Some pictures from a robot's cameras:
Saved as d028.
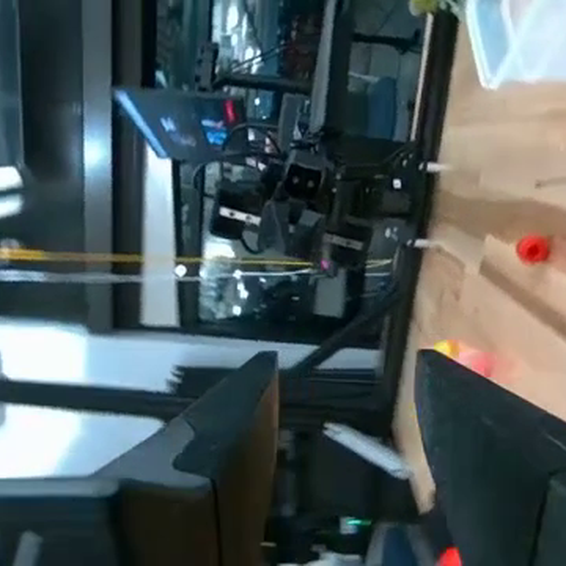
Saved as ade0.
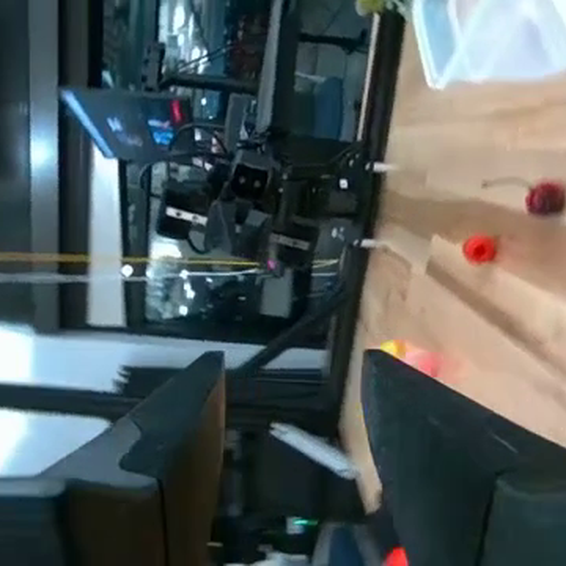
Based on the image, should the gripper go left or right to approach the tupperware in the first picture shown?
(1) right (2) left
(1)

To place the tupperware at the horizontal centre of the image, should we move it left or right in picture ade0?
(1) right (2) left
(2)

